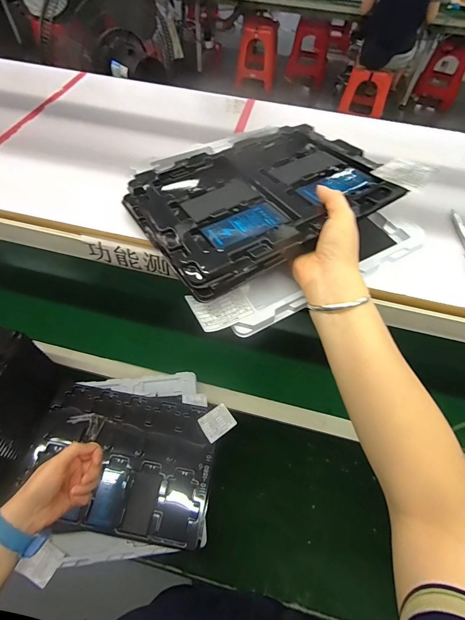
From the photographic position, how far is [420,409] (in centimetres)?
27.7

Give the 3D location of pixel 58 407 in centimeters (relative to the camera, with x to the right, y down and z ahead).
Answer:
(-34.1, 19.2, 63.7)

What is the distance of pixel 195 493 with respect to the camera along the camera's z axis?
558 mm

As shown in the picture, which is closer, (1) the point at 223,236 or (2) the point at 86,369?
(1) the point at 223,236

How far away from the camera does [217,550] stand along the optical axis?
58.9cm

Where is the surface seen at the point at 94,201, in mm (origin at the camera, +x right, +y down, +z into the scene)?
(-289, -226, 677)

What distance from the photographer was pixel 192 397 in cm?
67.1

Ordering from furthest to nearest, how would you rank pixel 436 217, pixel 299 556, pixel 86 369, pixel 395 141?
pixel 86 369
pixel 299 556
pixel 395 141
pixel 436 217

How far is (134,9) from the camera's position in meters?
1.106

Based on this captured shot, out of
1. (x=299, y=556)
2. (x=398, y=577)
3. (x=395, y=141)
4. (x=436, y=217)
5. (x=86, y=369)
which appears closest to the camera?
(x=398, y=577)

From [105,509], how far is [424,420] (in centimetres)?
52.7

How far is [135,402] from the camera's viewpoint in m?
0.644

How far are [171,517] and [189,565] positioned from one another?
110 mm

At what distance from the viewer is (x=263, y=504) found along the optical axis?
0.630 meters

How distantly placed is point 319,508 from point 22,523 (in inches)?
19.41

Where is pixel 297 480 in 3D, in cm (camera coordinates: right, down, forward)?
(13.0, 34.0, 64.5)

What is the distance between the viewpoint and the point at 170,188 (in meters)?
0.400

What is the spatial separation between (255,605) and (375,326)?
45.4 centimetres

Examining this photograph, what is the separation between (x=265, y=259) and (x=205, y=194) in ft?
0.428

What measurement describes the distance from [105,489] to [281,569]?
0.343 metres

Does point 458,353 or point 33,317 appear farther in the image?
point 458,353

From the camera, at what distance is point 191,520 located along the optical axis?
53.6 centimetres

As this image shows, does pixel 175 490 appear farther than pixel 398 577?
Yes
